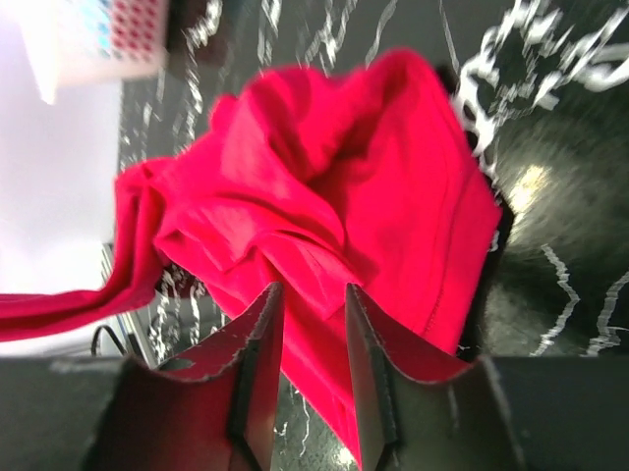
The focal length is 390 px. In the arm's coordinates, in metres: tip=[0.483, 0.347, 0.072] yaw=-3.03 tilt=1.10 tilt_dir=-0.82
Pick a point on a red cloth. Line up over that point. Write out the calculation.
Red cloth: pixel (324, 183)
Going straight down, the gripper lands at: (383, 277)
Error right in the image ≈ -0.027 m
Error up in the image ≈ 0.043 m
Image right, in the arm's axes = (cos(yaw), sin(yaw)) = (cos(-3.03), sin(-3.03)) = (-0.994, -0.111)
Image up, in the arm's axes = (-sin(yaw), cos(yaw)) = (0.111, -0.994)
Move = error right × image right + error up × image up = -0.027 × (-0.994, -0.111) + 0.043 × (0.111, -0.994) = (0.032, -0.040) m
Target = tip + move = (0.483, 0.347) + (0.032, -0.040) = (0.515, 0.307) m
Distance to move = √(0.032² + (-0.040)²) = 0.051 m
Lined up before moving (within 0.02 m)? 0.051 ≥ 0.02, so no
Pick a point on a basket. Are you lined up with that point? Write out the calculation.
Basket: pixel (82, 41)
Going straight down, the gripper lands at: (383, 277)
Error right in the image ≈ -0.265 m
Error up in the image ≈ 0.174 m
Image right, in the arm's axes = (cos(yaw), sin(yaw)) = (cos(-3.03), sin(-3.03)) = (-0.994, -0.111)
Image up, in the arm's axes = (-sin(yaw), cos(yaw)) = (0.111, -0.994)
Move = error right × image right + error up × image up = -0.265 × (-0.994, -0.111) + 0.174 × (0.111, -0.994) = (0.283, -0.144) m
Target = tip + move = (0.483, 0.347) + (0.283, -0.144) = (0.766, 0.203) m
Distance to move = √(0.283² + (-0.144)²) = 0.318 m
Lined up (within 0.02 m)? 0.318 ≥ 0.02, so no
